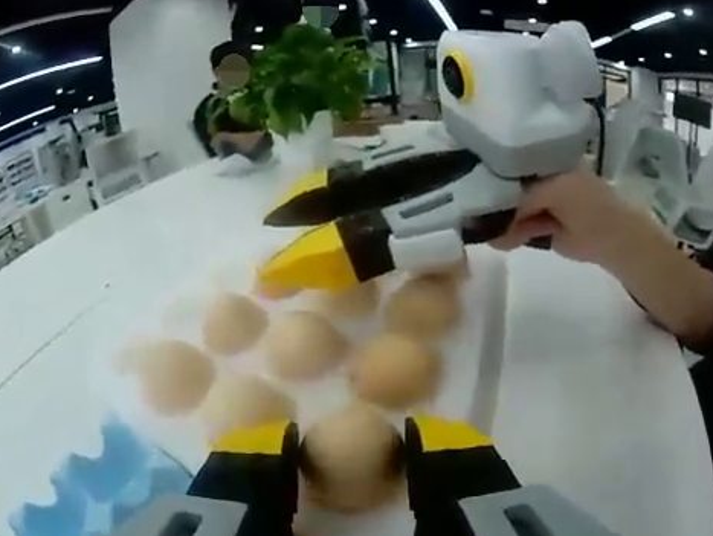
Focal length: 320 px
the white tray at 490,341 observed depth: 21 cm
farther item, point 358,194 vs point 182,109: point 182,109
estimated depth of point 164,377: 14 cm
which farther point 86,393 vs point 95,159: point 95,159
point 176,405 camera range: 13 cm
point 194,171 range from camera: 97 cm
